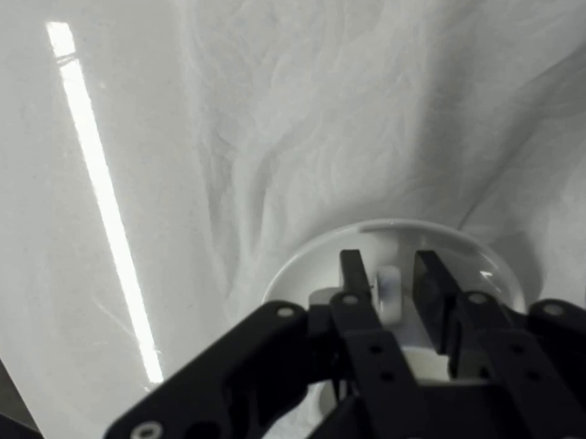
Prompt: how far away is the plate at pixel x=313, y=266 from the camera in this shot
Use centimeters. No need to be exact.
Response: 20 cm

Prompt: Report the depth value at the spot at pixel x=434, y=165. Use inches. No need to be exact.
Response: 7 in

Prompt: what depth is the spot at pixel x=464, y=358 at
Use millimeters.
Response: 113 mm

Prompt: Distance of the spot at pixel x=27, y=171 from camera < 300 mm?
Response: Yes

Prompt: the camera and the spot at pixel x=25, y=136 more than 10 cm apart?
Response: Yes

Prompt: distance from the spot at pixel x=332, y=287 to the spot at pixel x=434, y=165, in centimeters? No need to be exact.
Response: 6 cm

